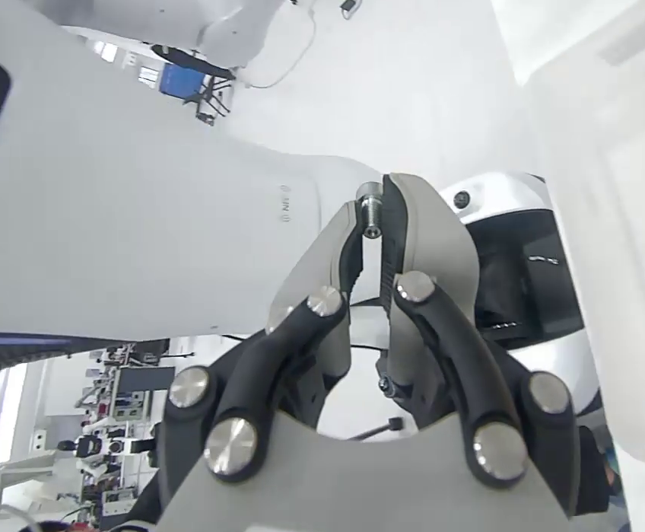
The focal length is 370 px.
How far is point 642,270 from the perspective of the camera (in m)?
0.284

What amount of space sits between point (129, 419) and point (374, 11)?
15.229 feet

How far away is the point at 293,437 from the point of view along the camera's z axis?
2.70 inches

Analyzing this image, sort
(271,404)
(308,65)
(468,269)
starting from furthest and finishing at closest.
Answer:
(308,65), (468,269), (271,404)

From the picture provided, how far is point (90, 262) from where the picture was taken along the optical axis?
261 mm

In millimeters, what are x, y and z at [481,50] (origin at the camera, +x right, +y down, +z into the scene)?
(688, -914, 1352)

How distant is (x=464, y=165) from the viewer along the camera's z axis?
4.675 ft

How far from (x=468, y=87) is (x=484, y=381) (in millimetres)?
1664

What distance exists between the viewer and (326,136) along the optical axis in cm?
245.0

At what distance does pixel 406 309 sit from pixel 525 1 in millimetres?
498

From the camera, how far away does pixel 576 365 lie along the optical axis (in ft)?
1.138

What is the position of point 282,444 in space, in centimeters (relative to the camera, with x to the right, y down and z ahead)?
(-0.6, 3.0, 6.8)

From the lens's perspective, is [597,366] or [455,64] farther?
[455,64]

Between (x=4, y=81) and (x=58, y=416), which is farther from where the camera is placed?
(x=58, y=416)

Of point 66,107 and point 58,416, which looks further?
point 58,416

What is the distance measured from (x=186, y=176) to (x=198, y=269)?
81mm

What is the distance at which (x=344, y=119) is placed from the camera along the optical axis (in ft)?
7.454

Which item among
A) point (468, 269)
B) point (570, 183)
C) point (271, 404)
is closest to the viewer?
point (271, 404)

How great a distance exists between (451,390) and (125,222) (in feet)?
0.889

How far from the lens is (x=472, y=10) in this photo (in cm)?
139.3

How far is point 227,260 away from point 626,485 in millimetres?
385

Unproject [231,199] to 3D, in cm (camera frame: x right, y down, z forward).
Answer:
(-8.1, -6.4, 34.5)

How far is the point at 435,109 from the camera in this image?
156.8cm
